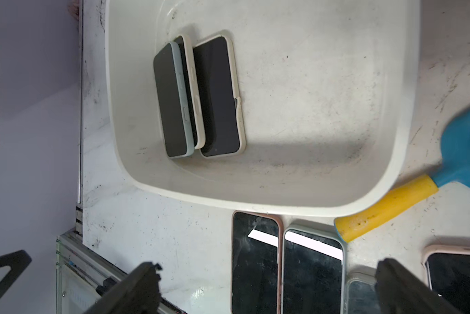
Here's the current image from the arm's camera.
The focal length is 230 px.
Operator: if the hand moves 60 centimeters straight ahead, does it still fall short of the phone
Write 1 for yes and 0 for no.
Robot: 0
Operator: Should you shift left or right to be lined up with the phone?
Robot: left
